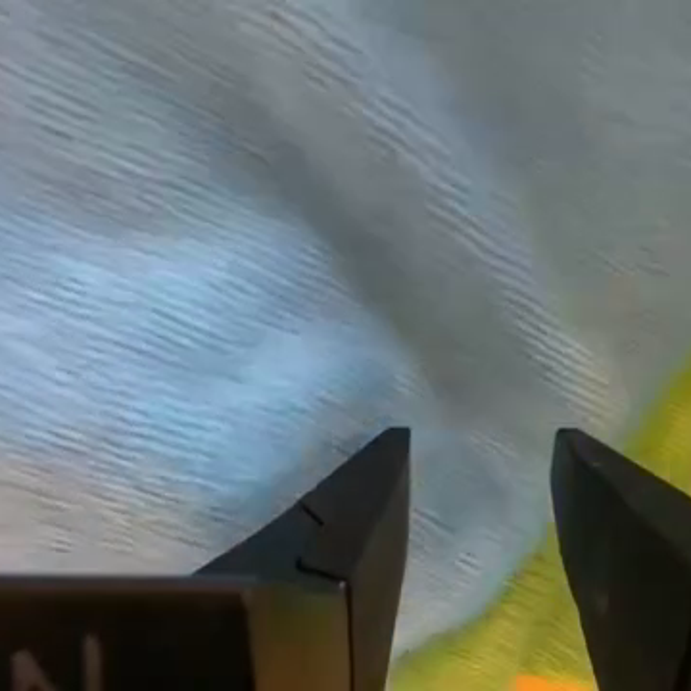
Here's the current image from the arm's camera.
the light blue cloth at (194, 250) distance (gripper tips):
6 cm
